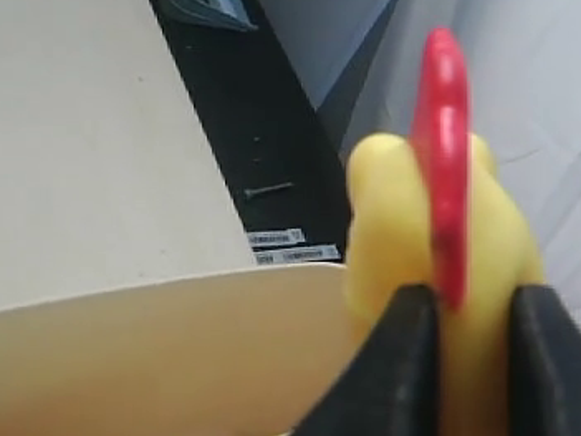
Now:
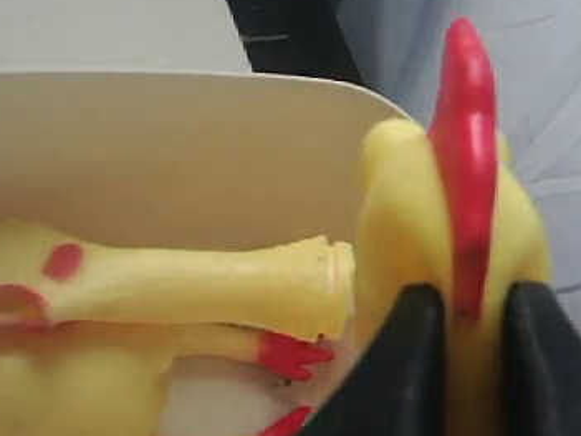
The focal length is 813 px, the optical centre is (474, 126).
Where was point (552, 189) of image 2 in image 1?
hidden
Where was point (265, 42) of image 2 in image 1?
[269, 192]
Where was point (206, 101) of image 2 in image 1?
[183, 304]
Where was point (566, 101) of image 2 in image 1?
[555, 237]
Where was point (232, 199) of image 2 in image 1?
[220, 389]
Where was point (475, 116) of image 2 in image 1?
moved
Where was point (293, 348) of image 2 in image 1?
out of view
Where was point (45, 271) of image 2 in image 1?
out of view
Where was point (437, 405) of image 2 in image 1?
on the gripper
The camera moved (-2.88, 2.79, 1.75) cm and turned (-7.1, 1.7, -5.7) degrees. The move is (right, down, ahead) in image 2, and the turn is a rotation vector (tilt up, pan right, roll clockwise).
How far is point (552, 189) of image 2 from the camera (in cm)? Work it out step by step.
Same point in image 1: hidden, so can't triangulate
Estimated depth ≈ 56.6 cm
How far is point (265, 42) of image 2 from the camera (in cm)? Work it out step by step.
Same point in image 1: (269, 192)
Lens distortion: small
Without the rotation = (269, 192) rotated by (7.1, -1.7, 5.7) degrees = (243, 69)
Shift in y = 69 - 42 = 27 px
Pixels from centre = 69 - 126 = -57 px
Depth = (focal length × move down - pixels from centre × move ahead) / shift = (813 × 2.79 - (-57) × 1.75) / 27 = (2268.27 - (-99.75)) / 27 = 2368.02 / 27 = 87.7 cm
